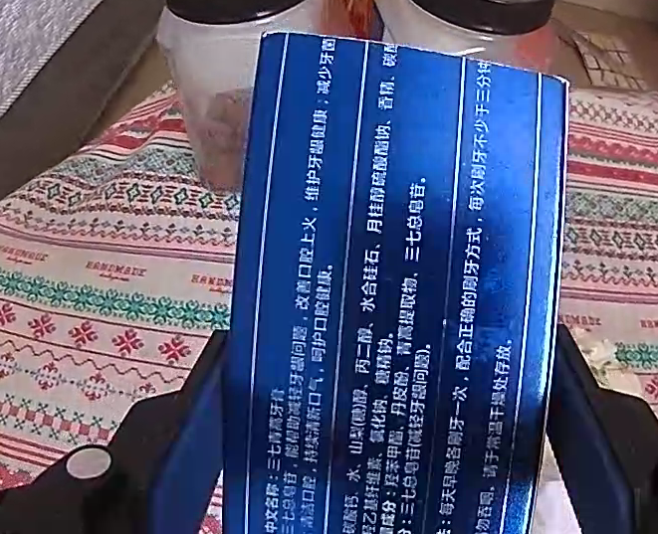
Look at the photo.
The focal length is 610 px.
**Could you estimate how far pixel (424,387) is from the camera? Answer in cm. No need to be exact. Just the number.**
10

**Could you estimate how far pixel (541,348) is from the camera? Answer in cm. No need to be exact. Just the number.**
10

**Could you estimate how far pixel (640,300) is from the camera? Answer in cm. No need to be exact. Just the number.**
37

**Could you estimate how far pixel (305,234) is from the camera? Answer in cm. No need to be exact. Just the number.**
11

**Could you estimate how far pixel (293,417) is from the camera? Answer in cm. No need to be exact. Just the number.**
11

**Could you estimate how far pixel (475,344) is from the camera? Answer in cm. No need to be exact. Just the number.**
10

